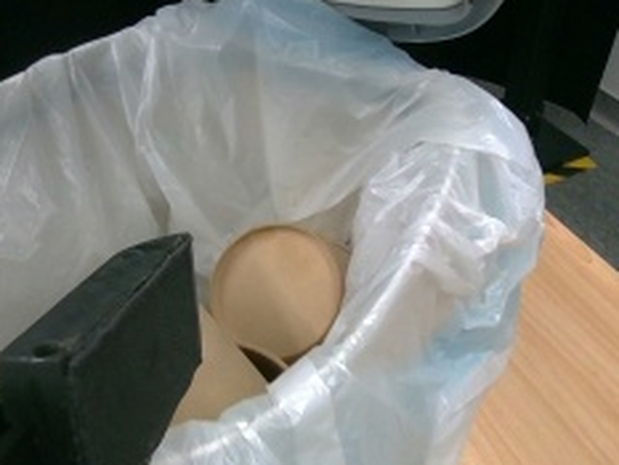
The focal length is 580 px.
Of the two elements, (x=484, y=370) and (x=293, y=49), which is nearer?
(x=484, y=370)

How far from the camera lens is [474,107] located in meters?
0.203

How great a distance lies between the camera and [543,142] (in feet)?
5.267

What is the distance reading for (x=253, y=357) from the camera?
0.227m

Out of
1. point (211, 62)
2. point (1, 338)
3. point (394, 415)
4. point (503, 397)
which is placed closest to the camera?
point (394, 415)

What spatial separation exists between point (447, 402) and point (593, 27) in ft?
4.539

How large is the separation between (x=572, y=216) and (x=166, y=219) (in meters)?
1.327

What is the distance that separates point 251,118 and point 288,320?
9.7 centimetres

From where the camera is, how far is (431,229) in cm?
16.9

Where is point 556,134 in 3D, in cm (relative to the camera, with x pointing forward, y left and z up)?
(161.7, -72.6, 28.9)

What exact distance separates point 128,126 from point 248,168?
0.058m

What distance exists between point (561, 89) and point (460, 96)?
4.686 ft

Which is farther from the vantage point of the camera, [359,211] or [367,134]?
[367,134]

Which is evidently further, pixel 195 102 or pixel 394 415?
pixel 195 102

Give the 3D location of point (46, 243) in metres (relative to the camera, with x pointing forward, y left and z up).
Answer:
(0.248, 0.106, -0.004)

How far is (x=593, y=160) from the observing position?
5.072 ft

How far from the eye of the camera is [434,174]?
7.45 inches

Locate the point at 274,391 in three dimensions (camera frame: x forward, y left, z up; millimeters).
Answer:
(134, 7, -36)

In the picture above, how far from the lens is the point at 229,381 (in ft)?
0.676

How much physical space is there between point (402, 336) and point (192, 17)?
186 mm

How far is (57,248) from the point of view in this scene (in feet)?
0.825

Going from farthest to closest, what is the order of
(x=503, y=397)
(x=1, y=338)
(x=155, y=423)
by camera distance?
(x=503, y=397) > (x=1, y=338) > (x=155, y=423)

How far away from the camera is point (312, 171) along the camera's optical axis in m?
0.272
